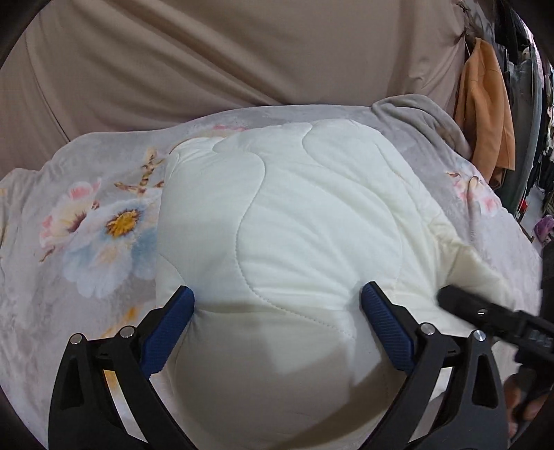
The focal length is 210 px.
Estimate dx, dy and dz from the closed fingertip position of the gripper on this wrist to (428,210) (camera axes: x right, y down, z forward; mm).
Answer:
(115, -46, 0)

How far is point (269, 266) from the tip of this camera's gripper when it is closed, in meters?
0.03

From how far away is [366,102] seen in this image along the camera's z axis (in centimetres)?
54.6

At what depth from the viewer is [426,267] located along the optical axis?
0.11m

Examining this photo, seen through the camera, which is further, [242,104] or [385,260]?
[242,104]

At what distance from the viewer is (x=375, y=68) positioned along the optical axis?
0.45 metres

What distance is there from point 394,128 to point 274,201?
1.711 ft

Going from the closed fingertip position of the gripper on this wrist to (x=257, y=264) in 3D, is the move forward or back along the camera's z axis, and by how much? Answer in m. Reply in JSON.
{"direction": "back", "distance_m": 0.028}

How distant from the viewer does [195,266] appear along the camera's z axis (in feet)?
0.36

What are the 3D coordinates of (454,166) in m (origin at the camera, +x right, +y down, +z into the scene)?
(0.474, -0.157, 0.402)

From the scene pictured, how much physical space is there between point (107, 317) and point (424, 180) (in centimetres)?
57.4

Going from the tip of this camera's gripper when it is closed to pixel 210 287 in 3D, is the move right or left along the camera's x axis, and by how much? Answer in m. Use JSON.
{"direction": "left", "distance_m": 0.034}

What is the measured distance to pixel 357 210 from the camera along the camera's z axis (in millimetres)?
122

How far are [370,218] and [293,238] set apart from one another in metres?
0.05

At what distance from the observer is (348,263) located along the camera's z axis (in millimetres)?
108

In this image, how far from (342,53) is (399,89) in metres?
0.22

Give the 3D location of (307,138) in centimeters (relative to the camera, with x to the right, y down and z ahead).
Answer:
(2.4, -6.7, 15.4)

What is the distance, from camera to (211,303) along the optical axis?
100 mm

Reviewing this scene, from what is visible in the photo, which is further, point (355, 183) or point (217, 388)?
point (355, 183)

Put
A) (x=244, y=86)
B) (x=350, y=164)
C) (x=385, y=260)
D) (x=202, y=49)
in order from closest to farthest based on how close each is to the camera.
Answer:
(x=385, y=260)
(x=350, y=164)
(x=202, y=49)
(x=244, y=86)

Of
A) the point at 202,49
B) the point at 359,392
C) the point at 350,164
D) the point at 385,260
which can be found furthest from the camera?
the point at 202,49

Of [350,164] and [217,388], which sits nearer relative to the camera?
[217,388]

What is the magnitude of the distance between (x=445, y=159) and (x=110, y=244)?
29.15 inches

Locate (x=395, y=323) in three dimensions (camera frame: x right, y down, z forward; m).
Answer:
(0.047, 0.039, 0.069)

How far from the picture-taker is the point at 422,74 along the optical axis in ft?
1.32

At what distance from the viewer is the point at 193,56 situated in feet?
1.10
